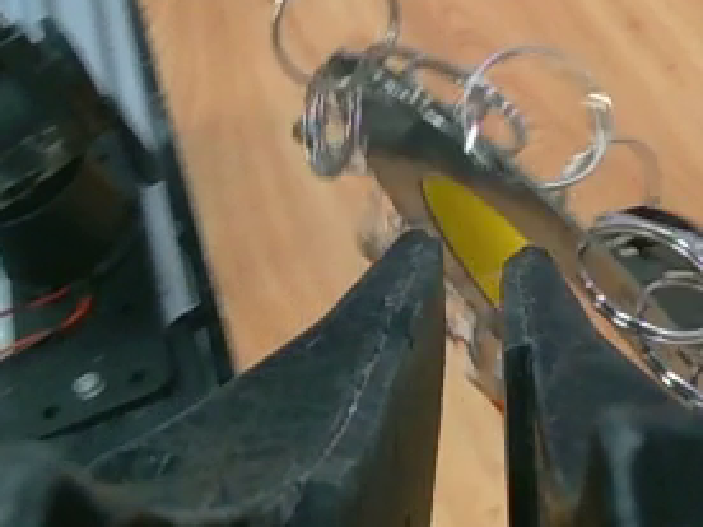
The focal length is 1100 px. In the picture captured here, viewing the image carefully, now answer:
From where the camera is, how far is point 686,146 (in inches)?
20.10

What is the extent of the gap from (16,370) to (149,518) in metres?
0.510

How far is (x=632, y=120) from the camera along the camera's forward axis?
0.529m

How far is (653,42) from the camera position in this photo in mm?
555

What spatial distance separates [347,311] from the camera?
11.7 cm

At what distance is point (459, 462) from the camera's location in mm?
454

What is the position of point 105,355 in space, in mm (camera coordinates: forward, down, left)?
(524, 40, 108)

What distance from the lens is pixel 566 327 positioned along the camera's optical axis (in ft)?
0.351

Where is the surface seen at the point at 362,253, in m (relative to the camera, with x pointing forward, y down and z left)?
(0.525, -0.006, -0.007)

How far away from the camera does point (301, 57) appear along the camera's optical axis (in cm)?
61.6

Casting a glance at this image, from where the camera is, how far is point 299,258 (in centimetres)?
53.6

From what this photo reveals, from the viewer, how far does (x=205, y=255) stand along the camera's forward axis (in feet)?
1.815

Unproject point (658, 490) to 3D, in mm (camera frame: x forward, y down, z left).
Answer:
(33, 7, -9)
